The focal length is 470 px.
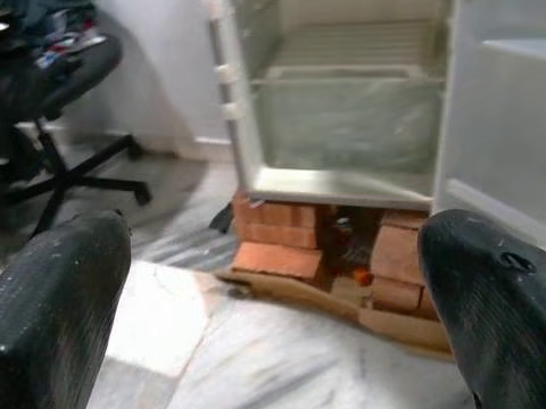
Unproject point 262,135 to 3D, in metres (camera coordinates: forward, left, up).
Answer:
(1.027, 0.025, 0.152)

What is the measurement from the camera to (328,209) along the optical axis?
1.108 metres

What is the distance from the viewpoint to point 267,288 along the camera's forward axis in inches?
42.26

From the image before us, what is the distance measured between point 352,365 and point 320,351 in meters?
0.070

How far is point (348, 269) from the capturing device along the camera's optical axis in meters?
1.126

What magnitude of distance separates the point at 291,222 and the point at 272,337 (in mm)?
263

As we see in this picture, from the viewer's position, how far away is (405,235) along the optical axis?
0.934 m

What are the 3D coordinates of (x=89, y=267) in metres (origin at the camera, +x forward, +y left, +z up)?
(0.075, 0.030, -0.010)

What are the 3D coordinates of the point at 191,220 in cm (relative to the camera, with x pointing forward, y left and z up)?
(135.6, 24.0, -4.8)

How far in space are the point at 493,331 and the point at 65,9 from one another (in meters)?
1.397

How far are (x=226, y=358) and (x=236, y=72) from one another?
586 millimetres

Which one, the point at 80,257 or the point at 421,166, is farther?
the point at 421,166

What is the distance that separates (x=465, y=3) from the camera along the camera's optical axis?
0.590 meters

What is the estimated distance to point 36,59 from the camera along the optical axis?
107.7cm

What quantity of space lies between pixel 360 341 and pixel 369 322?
0.046 metres

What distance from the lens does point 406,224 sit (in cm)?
95.2

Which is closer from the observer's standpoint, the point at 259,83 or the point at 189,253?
the point at 259,83

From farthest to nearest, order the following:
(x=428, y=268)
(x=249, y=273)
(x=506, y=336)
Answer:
(x=249, y=273), (x=428, y=268), (x=506, y=336)

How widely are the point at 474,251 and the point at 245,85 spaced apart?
88.0 cm

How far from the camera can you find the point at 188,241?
128.6 cm

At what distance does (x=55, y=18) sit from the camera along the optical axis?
119.5 centimetres

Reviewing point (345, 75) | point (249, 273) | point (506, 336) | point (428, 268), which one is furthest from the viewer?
point (249, 273)

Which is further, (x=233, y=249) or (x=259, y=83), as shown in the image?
(x=233, y=249)
